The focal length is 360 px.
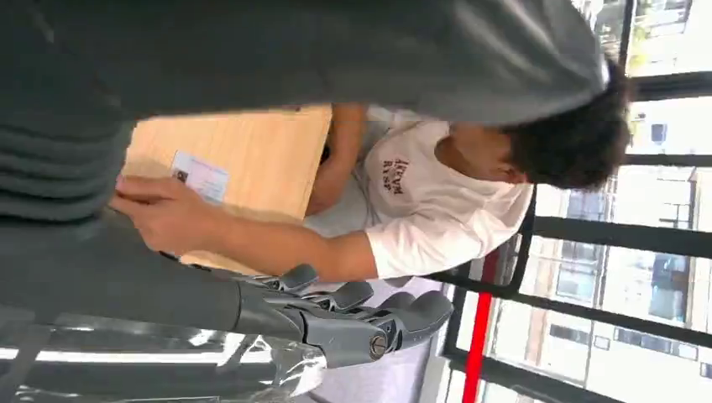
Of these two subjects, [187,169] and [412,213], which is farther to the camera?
[412,213]

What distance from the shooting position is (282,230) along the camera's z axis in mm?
574

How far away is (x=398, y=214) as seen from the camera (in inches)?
33.90

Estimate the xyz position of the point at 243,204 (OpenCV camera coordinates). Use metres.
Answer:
(-0.176, 0.000, 0.563)

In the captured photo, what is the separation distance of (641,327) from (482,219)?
10.407 ft

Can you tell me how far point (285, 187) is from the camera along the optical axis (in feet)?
2.084

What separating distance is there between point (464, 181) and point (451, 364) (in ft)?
10.107

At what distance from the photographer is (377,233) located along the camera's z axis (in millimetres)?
715

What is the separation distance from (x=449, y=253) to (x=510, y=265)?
19.96 inches

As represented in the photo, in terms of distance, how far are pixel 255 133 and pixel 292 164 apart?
9.4cm

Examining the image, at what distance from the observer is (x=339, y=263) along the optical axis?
660mm

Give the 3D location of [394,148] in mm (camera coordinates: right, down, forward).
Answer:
(89, -132, 858)

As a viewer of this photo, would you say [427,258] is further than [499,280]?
No

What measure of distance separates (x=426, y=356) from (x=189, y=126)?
3385mm

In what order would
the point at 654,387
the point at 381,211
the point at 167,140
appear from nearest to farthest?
the point at 167,140, the point at 381,211, the point at 654,387

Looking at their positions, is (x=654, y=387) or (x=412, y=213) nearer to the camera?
(x=412, y=213)

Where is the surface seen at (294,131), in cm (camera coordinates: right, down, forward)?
(-10.9, -12.8, 63.8)

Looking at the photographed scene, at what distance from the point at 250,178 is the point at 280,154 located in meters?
0.075

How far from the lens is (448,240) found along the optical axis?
0.726m

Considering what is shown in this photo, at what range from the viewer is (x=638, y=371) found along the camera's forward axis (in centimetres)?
278.8

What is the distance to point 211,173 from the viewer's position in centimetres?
51.4

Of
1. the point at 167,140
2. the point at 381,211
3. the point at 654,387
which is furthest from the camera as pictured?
the point at 654,387

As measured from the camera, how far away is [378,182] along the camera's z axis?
0.886 meters
